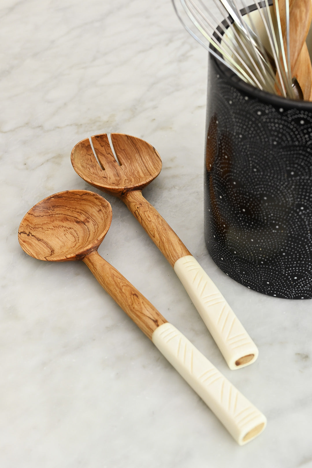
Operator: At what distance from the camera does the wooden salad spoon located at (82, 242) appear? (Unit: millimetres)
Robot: 539 millimetres
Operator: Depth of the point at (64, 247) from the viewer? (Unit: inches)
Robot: 21.2 inches
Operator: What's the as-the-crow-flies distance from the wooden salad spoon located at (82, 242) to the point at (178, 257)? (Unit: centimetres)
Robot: 7.5 centimetres
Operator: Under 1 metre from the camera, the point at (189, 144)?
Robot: Yes
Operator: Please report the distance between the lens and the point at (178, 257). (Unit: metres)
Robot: 0.516 metres
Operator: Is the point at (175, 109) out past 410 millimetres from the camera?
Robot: Yes
